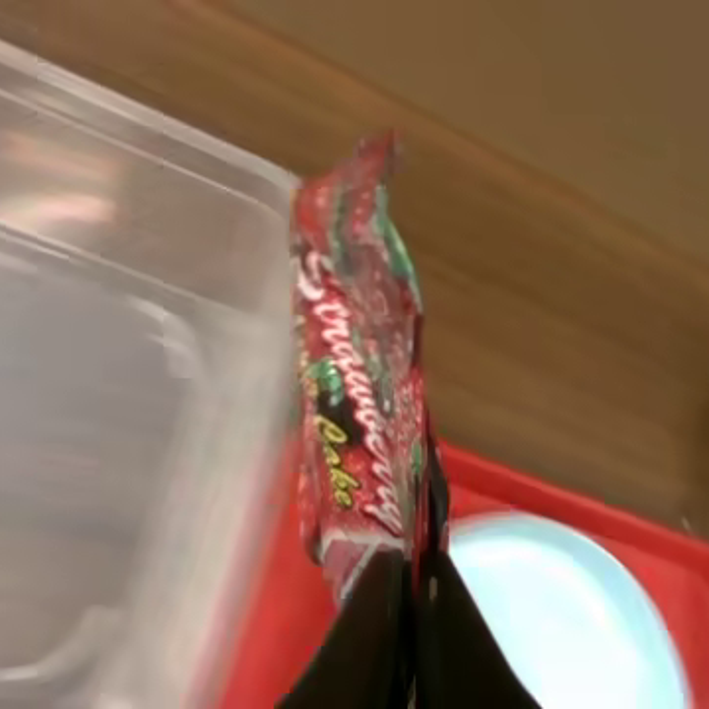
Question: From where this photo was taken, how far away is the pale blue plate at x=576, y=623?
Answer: Around 12.3 in.

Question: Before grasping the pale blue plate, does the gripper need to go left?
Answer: No.

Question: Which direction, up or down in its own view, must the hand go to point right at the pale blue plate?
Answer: Down.

